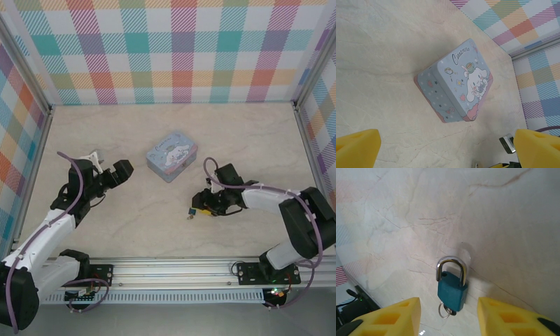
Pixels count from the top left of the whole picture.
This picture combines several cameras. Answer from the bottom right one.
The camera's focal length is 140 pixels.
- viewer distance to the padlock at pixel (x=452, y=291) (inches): 3.9
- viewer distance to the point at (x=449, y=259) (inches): 3.6
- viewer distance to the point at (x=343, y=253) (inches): 17.4
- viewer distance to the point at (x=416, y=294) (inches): 6.7
